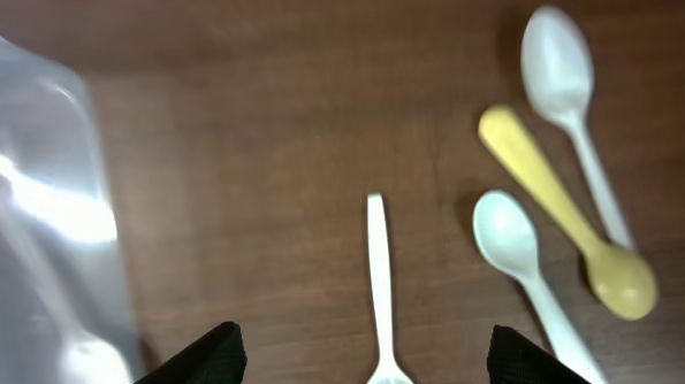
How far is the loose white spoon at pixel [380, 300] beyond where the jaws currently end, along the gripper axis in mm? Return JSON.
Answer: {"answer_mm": 110}
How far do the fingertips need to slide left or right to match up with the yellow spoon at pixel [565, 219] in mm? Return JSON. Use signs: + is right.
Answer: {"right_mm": 120}
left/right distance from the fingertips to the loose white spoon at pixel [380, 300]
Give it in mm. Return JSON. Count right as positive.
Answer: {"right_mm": 9}
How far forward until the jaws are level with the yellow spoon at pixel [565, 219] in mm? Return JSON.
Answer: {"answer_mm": 128}
